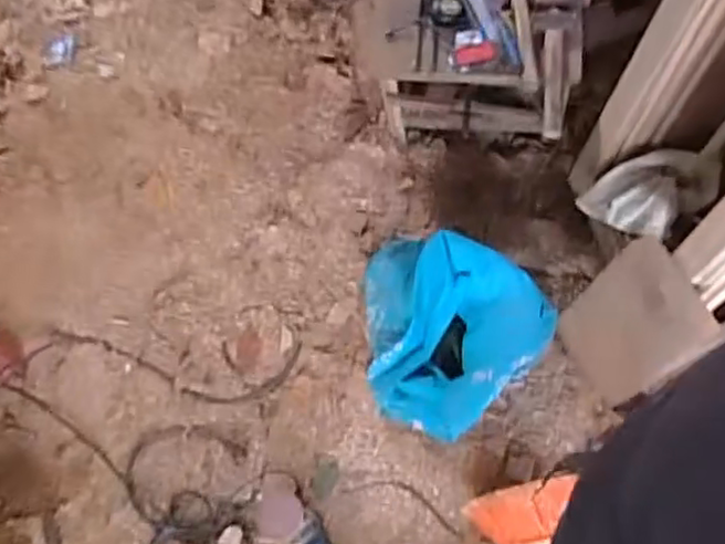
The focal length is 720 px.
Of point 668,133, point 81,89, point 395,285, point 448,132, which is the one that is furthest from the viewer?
point 81,89

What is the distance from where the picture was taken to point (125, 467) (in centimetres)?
166.2

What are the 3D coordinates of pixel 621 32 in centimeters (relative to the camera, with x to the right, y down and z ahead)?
(62.8, -57.6, 173.2)

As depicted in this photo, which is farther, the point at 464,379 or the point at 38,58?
the point at 38,58

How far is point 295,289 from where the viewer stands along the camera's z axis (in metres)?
1.737

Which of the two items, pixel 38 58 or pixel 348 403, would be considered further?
pixel 38 58

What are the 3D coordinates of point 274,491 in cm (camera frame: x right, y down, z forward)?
(-18.9, 48.1, 158.0)

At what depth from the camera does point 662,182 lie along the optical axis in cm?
144.5

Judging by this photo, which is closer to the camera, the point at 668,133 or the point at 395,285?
the point at 668,133

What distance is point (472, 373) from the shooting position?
1470 millimetres

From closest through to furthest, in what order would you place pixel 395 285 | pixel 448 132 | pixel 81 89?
pixel 395 285
pixel 448 132
pixel 81 89

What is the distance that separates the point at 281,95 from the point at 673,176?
1017 millimetres

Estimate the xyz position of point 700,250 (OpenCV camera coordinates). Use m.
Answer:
(0.573, -0.038, 1.173)

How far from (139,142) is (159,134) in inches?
2.04

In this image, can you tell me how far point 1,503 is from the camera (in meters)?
1.681

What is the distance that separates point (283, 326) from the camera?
5.620 ft

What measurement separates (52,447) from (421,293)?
918 mm

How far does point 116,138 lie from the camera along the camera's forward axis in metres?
1.925

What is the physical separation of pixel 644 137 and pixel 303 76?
90.6 centimetres

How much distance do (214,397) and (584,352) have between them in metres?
0.836

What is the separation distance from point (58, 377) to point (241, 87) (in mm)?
857

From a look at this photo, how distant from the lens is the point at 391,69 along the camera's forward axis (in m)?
1.636

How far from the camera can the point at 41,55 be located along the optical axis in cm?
214.2
